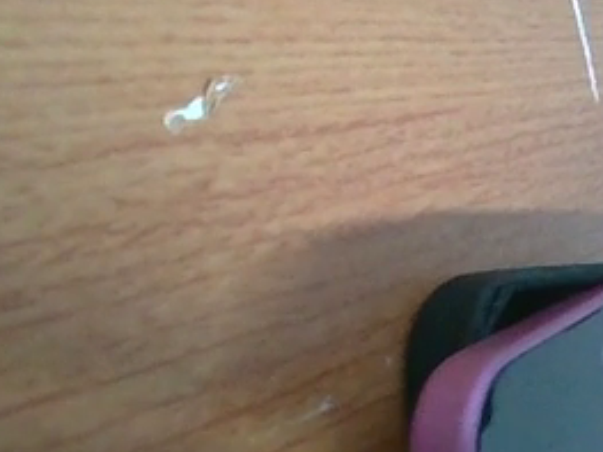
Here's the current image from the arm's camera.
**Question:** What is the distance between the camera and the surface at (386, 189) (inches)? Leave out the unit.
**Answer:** 4.5

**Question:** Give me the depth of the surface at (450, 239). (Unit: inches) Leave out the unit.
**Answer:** 4.9

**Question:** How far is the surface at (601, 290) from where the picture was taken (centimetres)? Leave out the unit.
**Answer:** 12.6

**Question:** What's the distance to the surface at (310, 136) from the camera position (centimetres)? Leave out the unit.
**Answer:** 10.6

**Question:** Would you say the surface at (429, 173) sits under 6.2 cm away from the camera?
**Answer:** no

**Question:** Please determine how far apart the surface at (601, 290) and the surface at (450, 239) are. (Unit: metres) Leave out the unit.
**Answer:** 0.024

